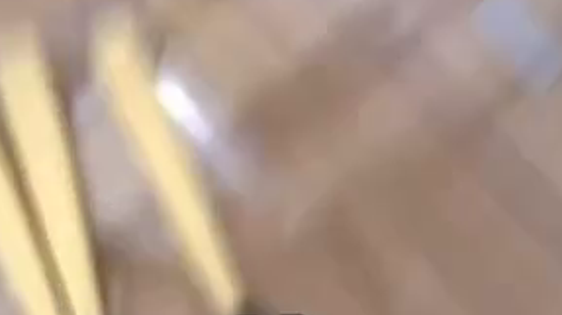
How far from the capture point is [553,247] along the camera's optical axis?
241mm

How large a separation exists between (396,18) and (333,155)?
5.5cm

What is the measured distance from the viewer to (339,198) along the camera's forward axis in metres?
0.238

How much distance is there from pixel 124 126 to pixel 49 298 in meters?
0.068

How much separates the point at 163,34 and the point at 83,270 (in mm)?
93

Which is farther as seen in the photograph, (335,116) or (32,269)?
(335,116)

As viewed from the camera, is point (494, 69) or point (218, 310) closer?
point (218, 310)

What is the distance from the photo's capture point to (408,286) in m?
0.236

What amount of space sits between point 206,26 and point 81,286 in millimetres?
107

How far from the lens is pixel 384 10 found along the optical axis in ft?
0.813

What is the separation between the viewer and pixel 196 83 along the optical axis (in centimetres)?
24.0

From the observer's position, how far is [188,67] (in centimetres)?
24.0

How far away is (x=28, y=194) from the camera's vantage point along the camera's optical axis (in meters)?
0.223

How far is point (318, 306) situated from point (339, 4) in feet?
0.366

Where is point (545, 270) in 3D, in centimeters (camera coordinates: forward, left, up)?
(24.0, -9.6, -4.2)

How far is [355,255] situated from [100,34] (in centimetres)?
12.5

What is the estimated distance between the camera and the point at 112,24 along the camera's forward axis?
0.787 ft

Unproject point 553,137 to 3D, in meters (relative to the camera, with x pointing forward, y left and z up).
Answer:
(0.246, -0.098, 0.006)

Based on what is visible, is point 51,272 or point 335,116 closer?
point 51,272

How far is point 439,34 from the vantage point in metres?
0.248

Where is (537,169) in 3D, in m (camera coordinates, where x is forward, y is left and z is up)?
(0.244, -0.093, -0.005)
